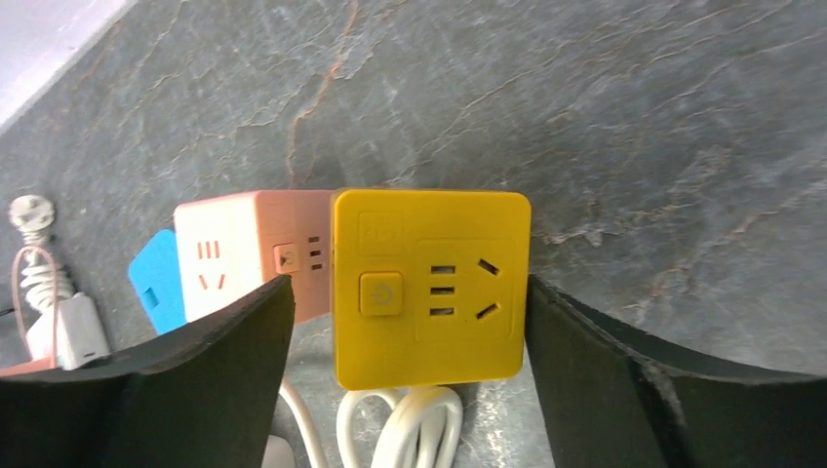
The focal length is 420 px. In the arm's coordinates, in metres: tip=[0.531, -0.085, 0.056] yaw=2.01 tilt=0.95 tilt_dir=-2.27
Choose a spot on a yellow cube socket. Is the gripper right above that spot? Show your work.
Yellow cube socket: pixel (429, 288)
Going straight down, the gripper lands at: (406, 282)
Error right in the image ≈ 0.020 m
Error up in the image ≈ 0.002 m
Image right, in the arm's axes = (cos(yaw), sin(yaw)) = (cos(2.01), sin(2.01)) = (-0.425, 0.905)
Image up, in the arm's axes = (-sin(yaw), cos(yaw)) = (-0.905, -0.425)
Move = error right × image right + error up × image up = 0.020 × (-0.425, 0.905) + 0.002 × (-0.905, -0.425) = (-0.010, 0.017) m
Goal = tip + move = (0.531, -0.085) + (-0.010, 0.017) = (0.521, -0.068) m
Distance to move = √((-0.010)² + 0.017²) = 0.01972 m
Lined up (within 0.02 m)? 0.01972 < 0.02, so yes
